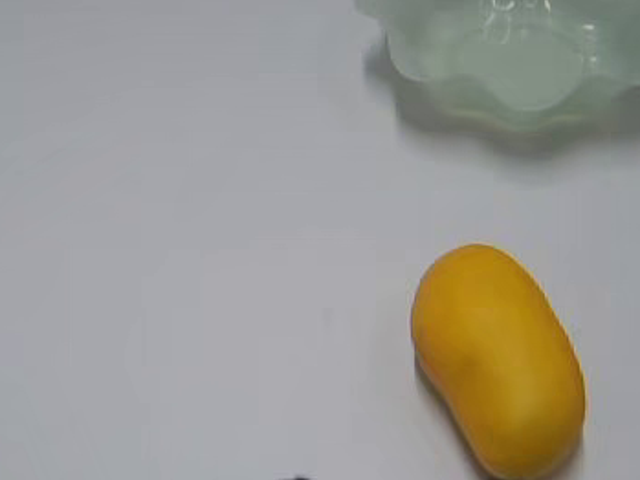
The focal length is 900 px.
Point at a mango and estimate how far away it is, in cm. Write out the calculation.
Position in the image: (492, 345)
Edge pixels: (438, 260), (562, 459)
Span in the image = sqrt((562 - 438)^2 + (459 - 260)^2) = 234 px
Physical span: about 10.6 cm
Depth = focal length * physical span / span in the image = 900 * 10.6 / 234 = 40.8 cm
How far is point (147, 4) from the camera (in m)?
0.649
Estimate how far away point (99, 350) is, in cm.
44.3
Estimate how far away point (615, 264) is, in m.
0.482
